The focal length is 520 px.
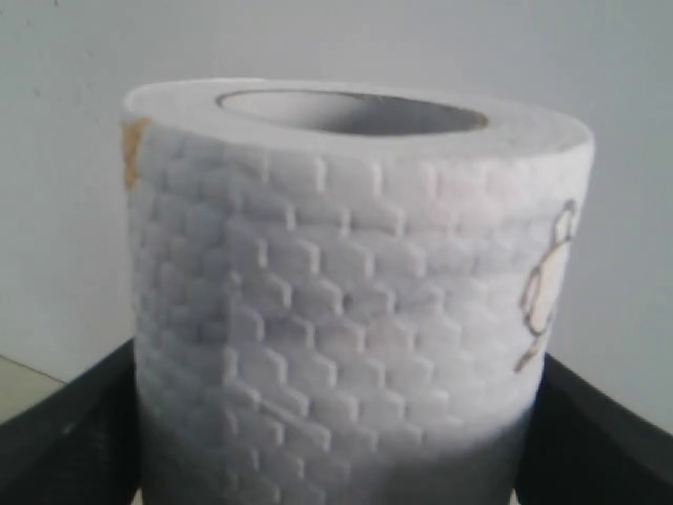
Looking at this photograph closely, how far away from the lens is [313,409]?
0.216 ft

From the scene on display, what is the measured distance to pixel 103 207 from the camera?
435mm

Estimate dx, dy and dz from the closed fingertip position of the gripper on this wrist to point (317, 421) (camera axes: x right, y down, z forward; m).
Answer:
(-0.002, -0.008, -0.054)

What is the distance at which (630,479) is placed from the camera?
0.224 ft

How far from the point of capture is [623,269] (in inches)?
11.82

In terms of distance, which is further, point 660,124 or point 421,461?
point 660,124

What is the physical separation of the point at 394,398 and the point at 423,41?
10.61 inches

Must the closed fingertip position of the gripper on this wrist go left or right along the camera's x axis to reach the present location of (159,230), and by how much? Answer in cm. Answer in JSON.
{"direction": "left", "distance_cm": 2.2}

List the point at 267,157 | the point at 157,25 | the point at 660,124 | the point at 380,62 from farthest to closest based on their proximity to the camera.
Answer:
the point at 157,25
the point at 380,62
the point at 660,124
the point at 267,157

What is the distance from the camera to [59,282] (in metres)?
0.486

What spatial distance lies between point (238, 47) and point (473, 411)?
12.56 inches

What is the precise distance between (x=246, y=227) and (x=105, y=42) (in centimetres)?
38.3

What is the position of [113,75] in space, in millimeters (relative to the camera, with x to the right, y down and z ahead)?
(-165, -116, 389)

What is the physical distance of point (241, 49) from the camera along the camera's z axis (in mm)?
343

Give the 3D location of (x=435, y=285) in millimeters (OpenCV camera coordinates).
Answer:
(12, 7, 62)

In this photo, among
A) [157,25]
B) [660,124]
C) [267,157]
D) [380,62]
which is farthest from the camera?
[157,25]

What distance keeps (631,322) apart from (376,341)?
0.988ft

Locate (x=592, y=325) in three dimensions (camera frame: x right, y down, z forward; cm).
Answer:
(15.7, 5.8, 31.8)

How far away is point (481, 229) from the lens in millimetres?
61

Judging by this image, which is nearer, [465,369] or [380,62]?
[465,369]

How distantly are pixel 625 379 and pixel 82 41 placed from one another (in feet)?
1.437

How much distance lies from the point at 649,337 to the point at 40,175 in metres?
0.472

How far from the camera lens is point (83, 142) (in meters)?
0.420

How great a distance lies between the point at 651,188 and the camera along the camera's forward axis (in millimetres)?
281

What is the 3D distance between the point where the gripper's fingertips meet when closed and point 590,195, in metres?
0.231

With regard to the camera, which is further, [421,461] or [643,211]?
[643,211]

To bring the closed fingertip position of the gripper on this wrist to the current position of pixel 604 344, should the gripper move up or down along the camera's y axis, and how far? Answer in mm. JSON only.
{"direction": "down", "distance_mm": 38}
